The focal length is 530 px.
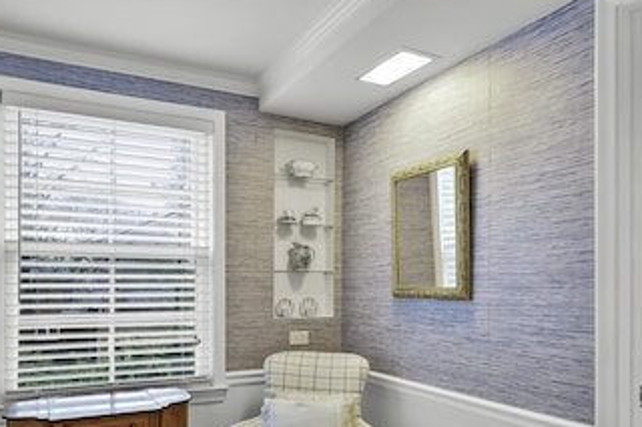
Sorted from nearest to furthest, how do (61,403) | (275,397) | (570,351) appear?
(570,351) < (61,403) < (275,397)

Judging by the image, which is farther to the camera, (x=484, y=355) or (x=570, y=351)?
(x=484, y=355)

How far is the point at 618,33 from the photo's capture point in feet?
6.39

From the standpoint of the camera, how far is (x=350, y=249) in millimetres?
3361

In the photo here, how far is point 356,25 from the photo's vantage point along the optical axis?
235cm

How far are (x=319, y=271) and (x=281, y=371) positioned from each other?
74 cm

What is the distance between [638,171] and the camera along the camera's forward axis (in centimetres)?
192

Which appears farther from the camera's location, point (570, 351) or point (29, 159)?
point (29, 159)

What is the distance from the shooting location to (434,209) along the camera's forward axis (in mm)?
2690

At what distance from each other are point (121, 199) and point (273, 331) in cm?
115

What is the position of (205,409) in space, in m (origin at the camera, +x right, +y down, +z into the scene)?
(-0.66, 1.12, 2.86)

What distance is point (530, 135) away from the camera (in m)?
2.24

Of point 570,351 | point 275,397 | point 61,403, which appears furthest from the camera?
point 275,397

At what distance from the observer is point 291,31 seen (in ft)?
8.81

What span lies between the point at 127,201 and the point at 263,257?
83 cm

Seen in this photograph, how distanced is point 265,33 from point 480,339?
176cm

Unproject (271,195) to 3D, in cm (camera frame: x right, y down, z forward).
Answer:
(-30, -9, 324)

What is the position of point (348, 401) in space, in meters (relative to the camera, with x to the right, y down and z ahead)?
(0.13, 0.97, 2.62)

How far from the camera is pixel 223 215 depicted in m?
3.04

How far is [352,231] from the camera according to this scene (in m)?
3.35

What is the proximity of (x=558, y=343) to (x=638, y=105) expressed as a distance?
0.87m

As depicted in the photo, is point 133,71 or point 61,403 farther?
point 133,71

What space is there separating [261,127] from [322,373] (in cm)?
149
